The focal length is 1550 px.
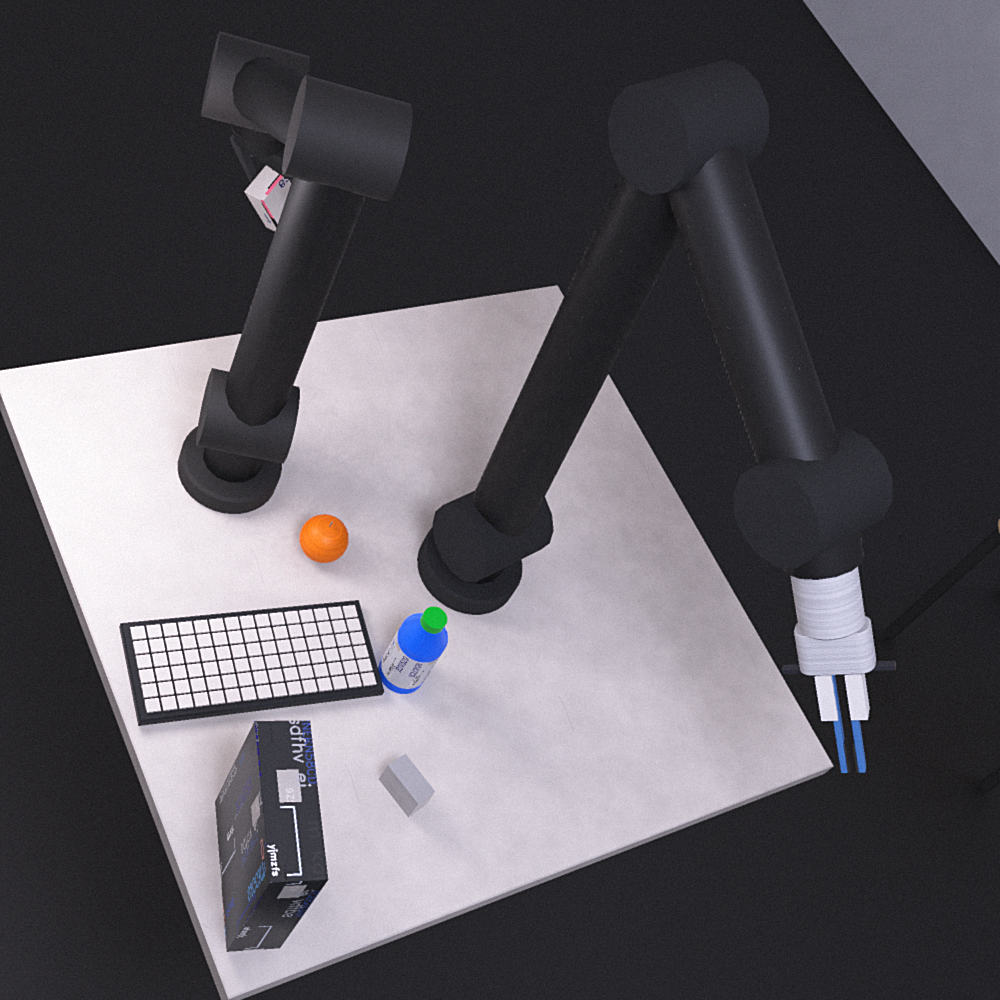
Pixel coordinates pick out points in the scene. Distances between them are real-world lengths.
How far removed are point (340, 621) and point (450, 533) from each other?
176mm

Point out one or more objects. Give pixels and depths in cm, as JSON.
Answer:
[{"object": "block", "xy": [406, 785], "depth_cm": 180.7}, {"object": "bottle", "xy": [414, 651], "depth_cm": 184.0}]

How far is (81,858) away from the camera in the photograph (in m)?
2.540

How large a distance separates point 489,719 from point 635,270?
647 millimetres

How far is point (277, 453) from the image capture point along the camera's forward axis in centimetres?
189.5

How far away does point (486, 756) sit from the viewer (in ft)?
6.272

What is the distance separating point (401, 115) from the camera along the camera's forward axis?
1.521 meters

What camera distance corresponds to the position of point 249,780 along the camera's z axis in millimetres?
1604

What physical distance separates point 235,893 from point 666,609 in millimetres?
759

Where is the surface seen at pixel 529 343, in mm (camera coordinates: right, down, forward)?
(44, -236, 2327)

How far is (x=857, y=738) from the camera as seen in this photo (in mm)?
1596

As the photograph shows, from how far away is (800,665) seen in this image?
5.155 feet

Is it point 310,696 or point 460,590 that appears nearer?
point 310,696

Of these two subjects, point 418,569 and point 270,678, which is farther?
point 418,569

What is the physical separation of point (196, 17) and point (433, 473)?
2.091 metres

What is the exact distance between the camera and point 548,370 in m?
1.711

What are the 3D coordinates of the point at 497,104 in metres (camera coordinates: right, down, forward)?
(-0.006, -1.015, 3.965)
